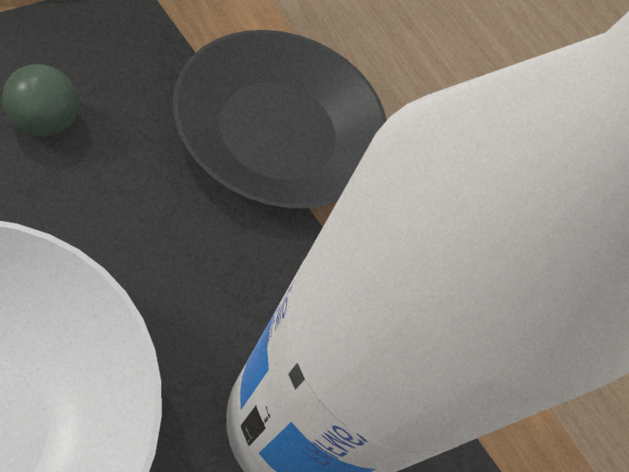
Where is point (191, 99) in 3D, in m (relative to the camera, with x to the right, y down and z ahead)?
(-0.081, -0.090, 0.428)

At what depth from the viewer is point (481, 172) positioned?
0.13 metres

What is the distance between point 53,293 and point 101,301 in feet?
0.09

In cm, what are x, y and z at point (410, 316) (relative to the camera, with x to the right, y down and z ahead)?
(2.2, 1.8, 14.7)

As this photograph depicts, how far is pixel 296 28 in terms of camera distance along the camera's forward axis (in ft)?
4.73

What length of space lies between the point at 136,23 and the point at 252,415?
12.22 inches

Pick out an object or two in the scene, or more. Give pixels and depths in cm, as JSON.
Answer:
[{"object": "ball", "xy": [40, 100], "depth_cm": 37.3}]

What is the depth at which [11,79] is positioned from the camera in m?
0.38

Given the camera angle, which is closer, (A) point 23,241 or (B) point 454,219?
(B) point 454,219

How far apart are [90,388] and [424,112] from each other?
24.8cm

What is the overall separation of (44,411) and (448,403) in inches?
9.53

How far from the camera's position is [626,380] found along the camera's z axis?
4.054 ft

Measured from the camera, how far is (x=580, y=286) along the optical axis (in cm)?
13.1

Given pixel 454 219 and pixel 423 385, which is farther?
pixel 423 385

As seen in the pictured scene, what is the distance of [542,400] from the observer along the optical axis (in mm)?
155

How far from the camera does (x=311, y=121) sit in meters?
0.46

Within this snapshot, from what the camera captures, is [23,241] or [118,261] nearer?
[23,241]

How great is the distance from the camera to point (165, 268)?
1.268 feet
